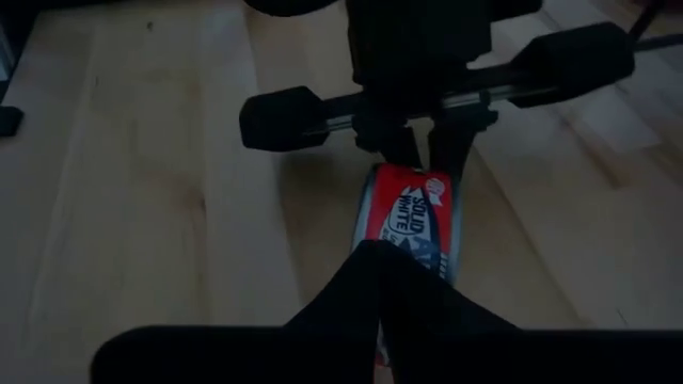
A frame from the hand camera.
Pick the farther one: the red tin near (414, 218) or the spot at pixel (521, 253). The spot at pixel (521, 253).
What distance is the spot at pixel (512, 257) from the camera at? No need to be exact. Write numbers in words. Nineteen centimetres.
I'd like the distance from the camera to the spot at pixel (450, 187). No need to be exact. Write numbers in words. Fifteen centimetres.
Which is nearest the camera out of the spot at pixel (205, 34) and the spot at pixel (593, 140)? The spot at pixel (593, 140).
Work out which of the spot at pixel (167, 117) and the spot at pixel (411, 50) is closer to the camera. The spot at pixel (411, 50).
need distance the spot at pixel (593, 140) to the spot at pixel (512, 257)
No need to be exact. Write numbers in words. Twelve centimetres.
